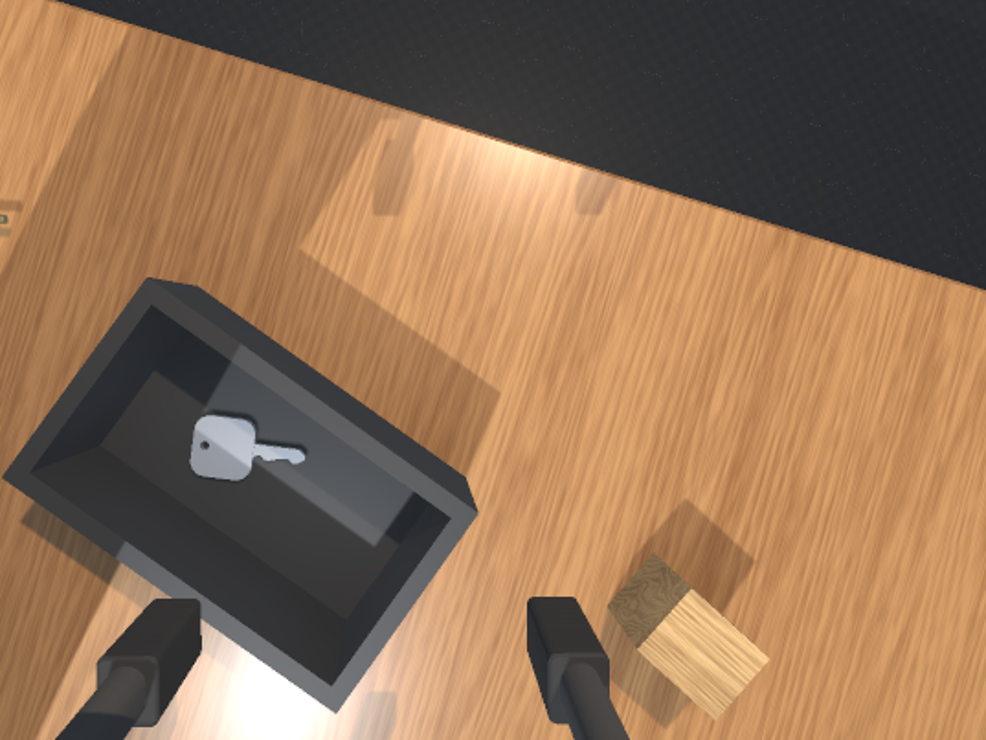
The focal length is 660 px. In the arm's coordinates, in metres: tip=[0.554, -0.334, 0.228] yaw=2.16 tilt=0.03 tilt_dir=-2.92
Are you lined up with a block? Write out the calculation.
Block: at (685, 638)
Where the gripper would land: (389, 465)
Error right in the image ≈ 0.117 m
Error up in the image ≈ -0.060 m
Image right, in the arm's axes = (cos(yaw), sin(yaw)) = (cos(2.16), sin(2.16)) = (-0.556, 0.831)
Image up, in the arm's axes = (-sin(yaw), cos(yaw)) = (-0.831, -0.556)
Move = error right · image right + error up · image up = 0.117 · (-0.556, 0.831) + (-0.060) · (-0.831, -0.556) = (-0.015, 0.131) m
Goal = tip + move = (0.554, -0.334) + (-0.015, 0.131) = (0.539, -0.203) m
Length of the move = √((-0.015)² + 0.131²) = 0.132 m
Lined up (within 0.02 m)? 0.132 ≥ 0.02, so no
